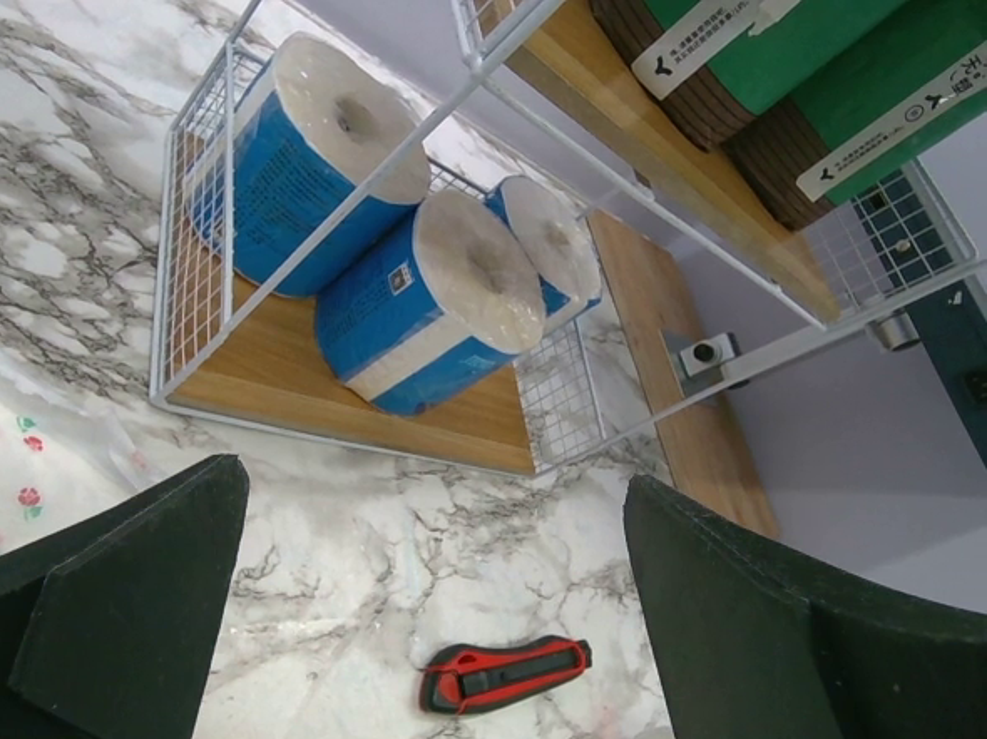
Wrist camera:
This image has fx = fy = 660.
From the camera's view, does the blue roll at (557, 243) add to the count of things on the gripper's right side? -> yes
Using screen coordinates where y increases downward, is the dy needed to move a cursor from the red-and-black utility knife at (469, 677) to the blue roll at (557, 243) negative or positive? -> negative
